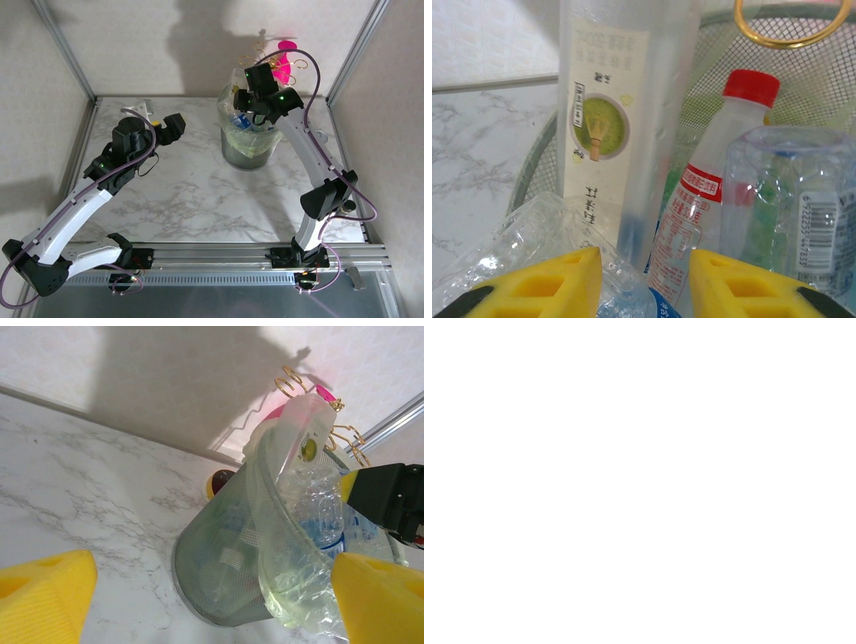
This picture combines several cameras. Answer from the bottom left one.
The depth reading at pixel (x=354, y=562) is three inches.
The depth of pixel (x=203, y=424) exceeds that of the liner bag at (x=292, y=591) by fifteen inches.
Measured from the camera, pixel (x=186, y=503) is twenty-three inches away.
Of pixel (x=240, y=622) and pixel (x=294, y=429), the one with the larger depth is pixel (x=240, y=622).
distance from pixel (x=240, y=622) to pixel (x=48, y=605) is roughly seventeen inches
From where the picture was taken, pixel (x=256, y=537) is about twelve inches away.
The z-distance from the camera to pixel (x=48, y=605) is three inches.
